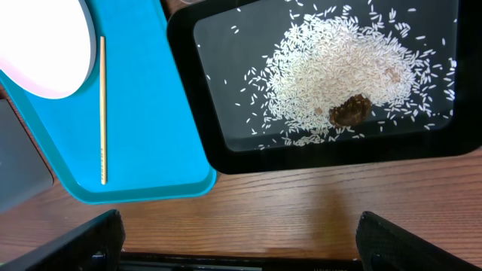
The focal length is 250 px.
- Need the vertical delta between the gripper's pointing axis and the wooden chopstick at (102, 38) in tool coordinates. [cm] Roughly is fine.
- Just 6 cm up.
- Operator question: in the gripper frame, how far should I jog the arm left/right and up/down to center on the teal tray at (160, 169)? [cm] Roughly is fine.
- You'd move 12 cm to the left and 13 cm down.
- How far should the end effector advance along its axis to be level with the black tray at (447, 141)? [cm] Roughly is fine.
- Estimated 15 cm.
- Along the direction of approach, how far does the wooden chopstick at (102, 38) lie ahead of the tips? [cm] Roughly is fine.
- 25 cm from the fingertips.
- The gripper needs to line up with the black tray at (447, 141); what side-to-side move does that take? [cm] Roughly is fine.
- Approximately 21 cm to the right.
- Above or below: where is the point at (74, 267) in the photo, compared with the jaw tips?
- In the photo, the point at (74, 267) is below the jaw tips.
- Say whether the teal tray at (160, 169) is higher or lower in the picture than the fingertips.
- In the picture, the teal tray at (160, 169) appears higher than the fingertips.
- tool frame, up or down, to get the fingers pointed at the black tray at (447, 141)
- You'd move down.
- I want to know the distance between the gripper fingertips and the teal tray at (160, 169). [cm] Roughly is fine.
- Approximately 30 cm.
